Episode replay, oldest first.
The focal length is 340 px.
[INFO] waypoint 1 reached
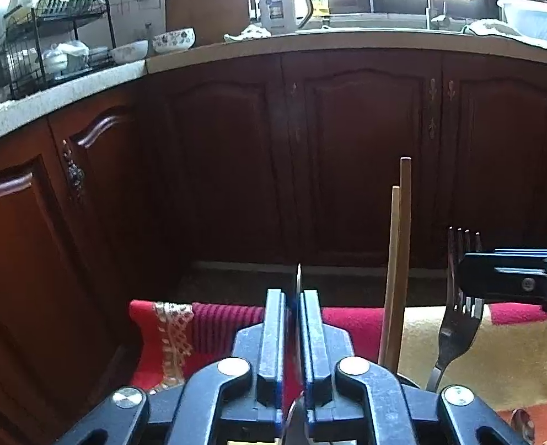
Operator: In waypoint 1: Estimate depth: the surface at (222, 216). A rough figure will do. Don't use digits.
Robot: one hundred nine centimetres
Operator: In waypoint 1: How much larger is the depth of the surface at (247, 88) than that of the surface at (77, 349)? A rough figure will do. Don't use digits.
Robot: twenty centimetres
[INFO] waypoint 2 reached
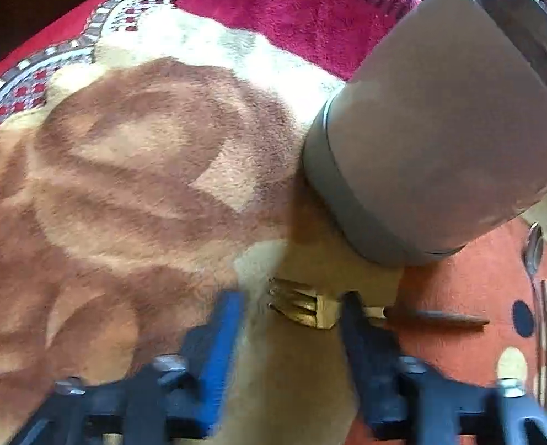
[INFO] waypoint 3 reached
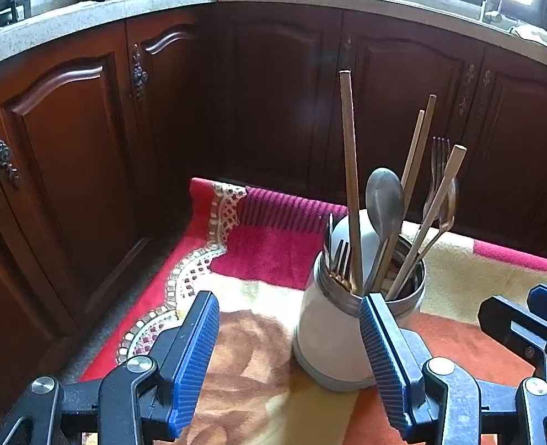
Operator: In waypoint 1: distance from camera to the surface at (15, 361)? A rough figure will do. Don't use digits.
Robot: forty-seven centimetres
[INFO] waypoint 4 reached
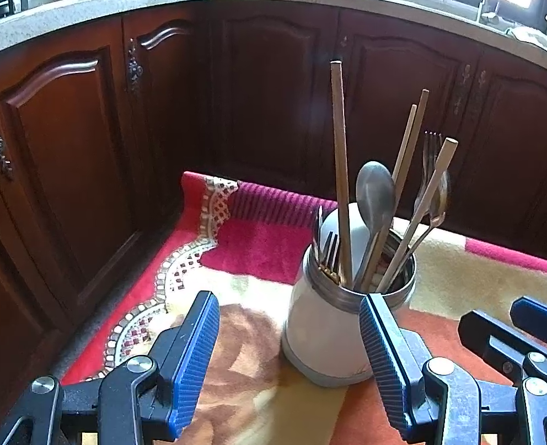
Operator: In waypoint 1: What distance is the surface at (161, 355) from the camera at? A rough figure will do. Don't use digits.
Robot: thirty-five centimetres
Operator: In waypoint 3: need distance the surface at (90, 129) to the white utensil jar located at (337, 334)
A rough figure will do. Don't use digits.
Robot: sixty-seven centimetres
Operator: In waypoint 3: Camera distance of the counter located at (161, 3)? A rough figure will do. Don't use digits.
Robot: sixty-eight centimetres
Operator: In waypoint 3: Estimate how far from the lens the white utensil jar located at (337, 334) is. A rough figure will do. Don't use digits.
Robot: twenty-four centimetres
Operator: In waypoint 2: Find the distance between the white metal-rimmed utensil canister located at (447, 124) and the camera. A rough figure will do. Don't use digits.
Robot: ten centimetres
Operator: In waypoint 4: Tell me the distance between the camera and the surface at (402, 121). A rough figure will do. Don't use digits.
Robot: ninety-three centimetres
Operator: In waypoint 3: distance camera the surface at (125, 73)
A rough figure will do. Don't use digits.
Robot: sixty-nine centimetres
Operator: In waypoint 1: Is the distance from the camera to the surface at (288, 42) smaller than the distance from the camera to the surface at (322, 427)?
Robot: no
